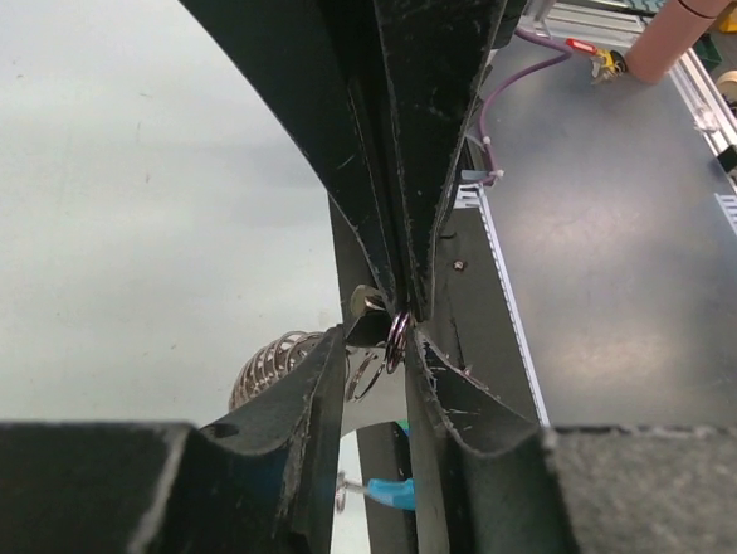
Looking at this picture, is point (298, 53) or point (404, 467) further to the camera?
point (404, 467)

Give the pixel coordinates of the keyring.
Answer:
[398, 336]

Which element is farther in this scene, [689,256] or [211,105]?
[689,256]

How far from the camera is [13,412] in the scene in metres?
0.332

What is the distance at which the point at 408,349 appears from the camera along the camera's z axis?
0.136m

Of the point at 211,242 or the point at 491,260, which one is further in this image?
the point at 491,260

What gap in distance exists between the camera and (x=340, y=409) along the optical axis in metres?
0.132

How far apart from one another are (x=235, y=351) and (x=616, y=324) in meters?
0.362

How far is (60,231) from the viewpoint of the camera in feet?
1.317

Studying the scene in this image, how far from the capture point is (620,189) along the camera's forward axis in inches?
22.67

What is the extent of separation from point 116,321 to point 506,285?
13.31 inches

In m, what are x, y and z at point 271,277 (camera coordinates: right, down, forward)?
(-0.083, 0.001, 0.422)

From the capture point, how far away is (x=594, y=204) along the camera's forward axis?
1.815ft

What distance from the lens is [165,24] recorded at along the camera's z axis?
54.2 cm

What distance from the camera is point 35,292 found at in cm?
37.3

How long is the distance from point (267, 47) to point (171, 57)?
50.6 centimetres

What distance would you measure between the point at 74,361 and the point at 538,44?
68.1cm

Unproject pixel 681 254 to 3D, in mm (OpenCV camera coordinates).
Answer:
(355, -25, 546)
